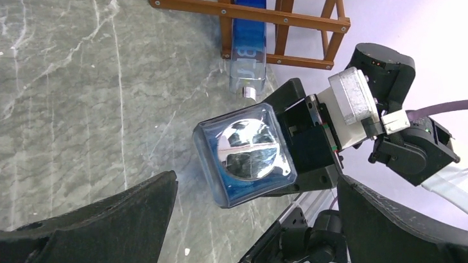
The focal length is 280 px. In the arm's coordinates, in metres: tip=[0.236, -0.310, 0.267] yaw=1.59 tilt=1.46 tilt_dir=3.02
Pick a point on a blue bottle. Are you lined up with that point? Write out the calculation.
Blue bottle: pixel (248, 53)
Going straight down, the gripper lands at: (69, 233)
Offset right in the picture ≈ 0.139 m
Offset up in the picture ≈ 0.312 m
Picture right, in the arm's axes = (cos(yaw), sin(yaw)) = (cos(1.59), sin(1.59)) = (-0.019, 1.000)
Picture up, in the arm's axes = (-sin(yaw), cos(yaw)) = (-1.000, -0.019)
Move = offset right × picture right + offset up × picture up = 0.139 × (-0.019, 1.000) + 0.312 × (-1.000, -0.019) = (-0.315, 0.133) m
New position = tip + move = (0.236, -0.310) + (-0.315, 0.133) = (-0.079, -0.177) m
Length of the move = √((-0.315)² + 0.133²) = 0.342 m
Lined up (within 0.02 m)? 0.342 ≥ 0.02, so no
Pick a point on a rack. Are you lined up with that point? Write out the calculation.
Rack: pixel (221, 8)
Going straight down, the gripper lands at: (69, 233)
Offset right in the picture ≈ 0.070 m
Offset up in the picture ≈ 0.356 m
Picture right, in the arm's axes = (cos(yaw), sin(yaw)) = (cos(1.59), sin(1.59)) = (-0.019, 1.000)
Picture up, in the arm's axes = (-sin(yaw), cos(yaw)) = (-1.000, -0.019)
Move = offset right × picture right + offset up × picture up = 0.070 × (-0.019, 1.000) + 0.356 × (-1.000, -0.019) = (-0.357, 0.063) m
New position = tip + move = (0.236, -0.310) + (-0.357, 0.063) = (-0.121, -0.247) m
Length of the move = √((-0.357)² + 0.063²) = 0.363 m
Lined up (within 0.02 m)? 0.363 ≥ 0.02, so no
